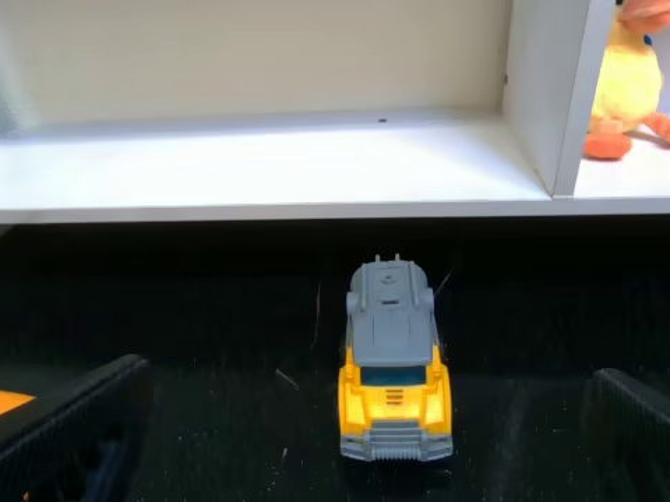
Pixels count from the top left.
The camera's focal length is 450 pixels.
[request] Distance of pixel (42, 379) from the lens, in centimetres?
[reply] About 31.3 centimetres.
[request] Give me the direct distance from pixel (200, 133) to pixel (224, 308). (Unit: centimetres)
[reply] I get 18.3 centimetres.
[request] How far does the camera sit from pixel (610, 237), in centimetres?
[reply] 38.8 centimetres.
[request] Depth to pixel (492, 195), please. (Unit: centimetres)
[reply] The camera is 28.6 centimetres from pixel (492, 195).
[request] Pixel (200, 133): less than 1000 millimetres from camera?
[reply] Yes.
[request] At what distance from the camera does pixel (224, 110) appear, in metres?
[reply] Its depth is about 0.473 metres.
